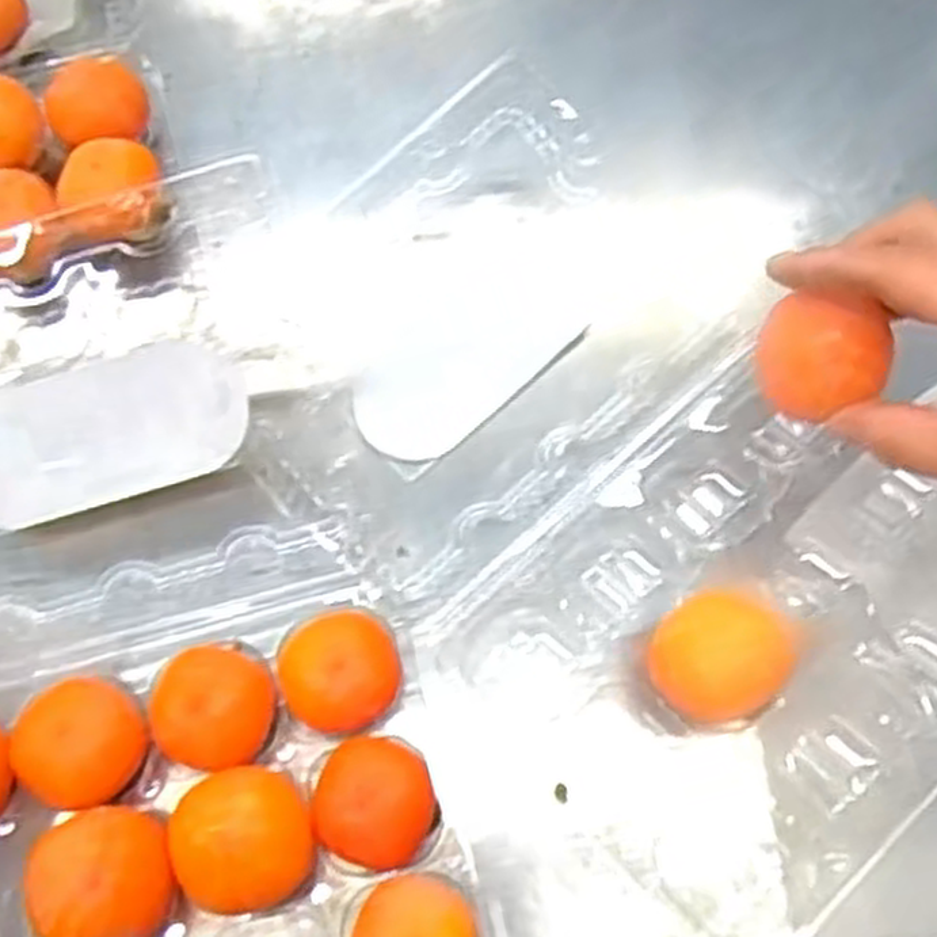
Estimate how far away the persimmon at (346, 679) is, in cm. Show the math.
Opposite edges: (275, 668), (403, 668)
Real size ≈ 5.6 cm
Apparent size = 403 - 275 = 128 px
Focal length ≈ 1040 px
Distance = focal length × real size / apparent size = 1040 × 5.6 / 128 = 45.5 cm
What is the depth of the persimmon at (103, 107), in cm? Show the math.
Opposite edges: (43, 102), (150, 102)
Real size ≈ 5.7 cm
Apparent size = 150 - 43 = 107 px
Distance = focal length × real size / apparent size = 1040 × 5.7 / 107 = 55.4 cm
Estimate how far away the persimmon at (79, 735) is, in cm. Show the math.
Opposite edges: (9, 743), (149, 743)
Real size ≈ 5.8 cm
Apparent size = 149 - 9 = 140 px
Distance = focal length × real size / apparent size = 1040 × 5.8 / 140 = 43.1 cm
